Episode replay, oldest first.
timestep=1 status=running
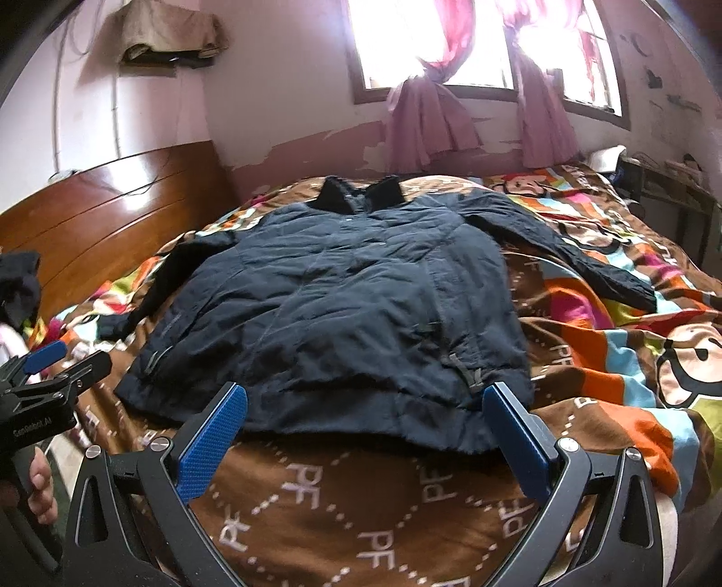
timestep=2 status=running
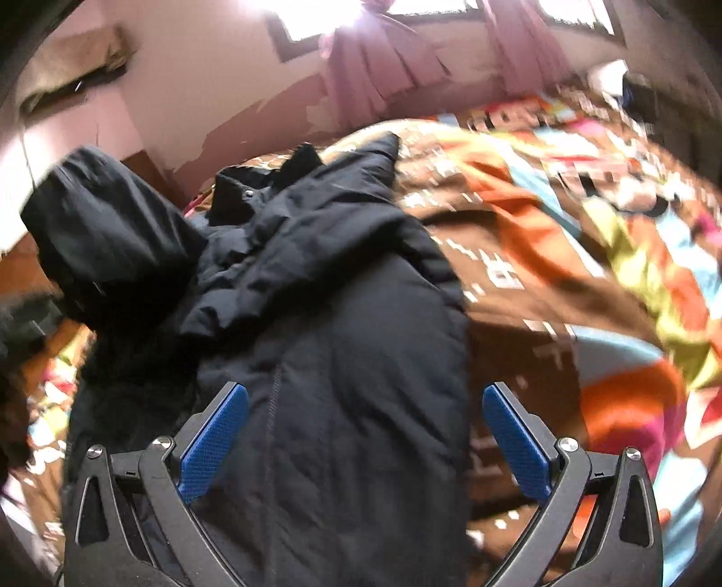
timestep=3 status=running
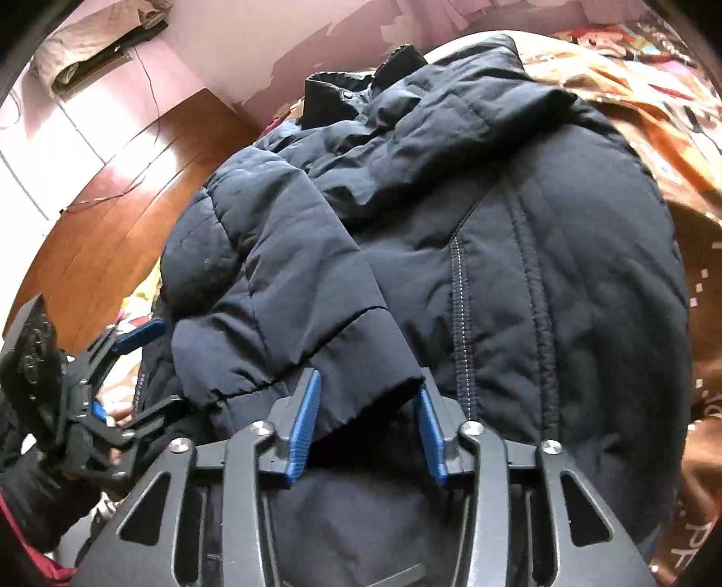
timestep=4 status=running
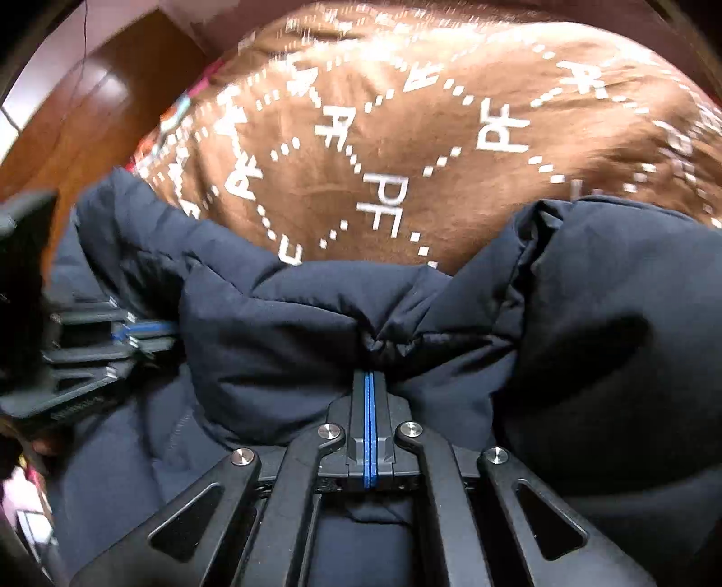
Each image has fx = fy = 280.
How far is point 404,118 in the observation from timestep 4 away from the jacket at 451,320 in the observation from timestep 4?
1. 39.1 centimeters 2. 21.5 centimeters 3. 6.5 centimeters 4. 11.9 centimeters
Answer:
4
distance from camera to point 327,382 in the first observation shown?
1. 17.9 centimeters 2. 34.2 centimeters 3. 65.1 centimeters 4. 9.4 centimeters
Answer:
1
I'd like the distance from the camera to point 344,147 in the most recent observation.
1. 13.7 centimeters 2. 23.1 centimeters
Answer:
1
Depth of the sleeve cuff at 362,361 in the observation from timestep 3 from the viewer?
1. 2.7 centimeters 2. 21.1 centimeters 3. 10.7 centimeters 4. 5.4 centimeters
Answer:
3
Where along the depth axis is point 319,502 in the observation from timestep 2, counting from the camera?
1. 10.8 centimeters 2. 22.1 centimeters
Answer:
1
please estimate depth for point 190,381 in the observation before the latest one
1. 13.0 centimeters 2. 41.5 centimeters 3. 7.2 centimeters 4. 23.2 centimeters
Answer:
1
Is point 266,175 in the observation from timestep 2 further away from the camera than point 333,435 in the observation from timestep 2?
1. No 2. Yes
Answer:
2
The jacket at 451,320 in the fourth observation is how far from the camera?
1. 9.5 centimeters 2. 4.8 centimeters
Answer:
1
